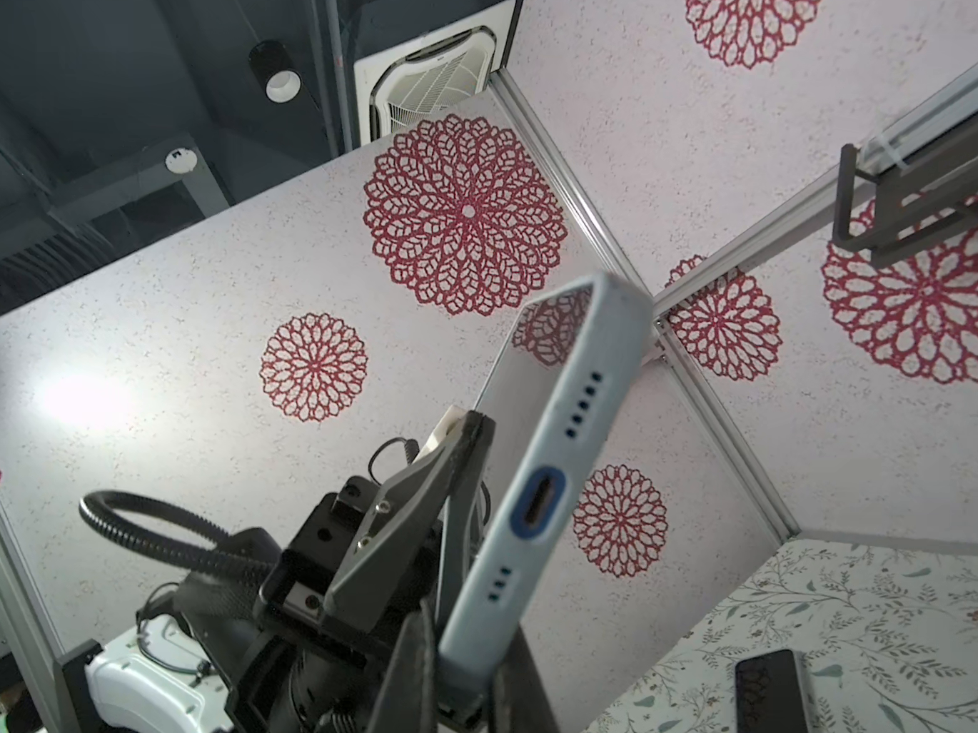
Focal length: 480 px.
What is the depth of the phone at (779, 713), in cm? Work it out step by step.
Real size ~ 7.3 cm
Endpoints: (736, 720), (810, 708)
Size in pixels = sqrt((810 - 736)**2 + (720 - 708)**2) = 75 px
Depth = focal length * real size / size in pixels = 480 * 7.3 / 75 = 46.7 cm
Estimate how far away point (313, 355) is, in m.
0.79
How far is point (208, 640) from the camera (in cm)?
24.4
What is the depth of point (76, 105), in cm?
250.6
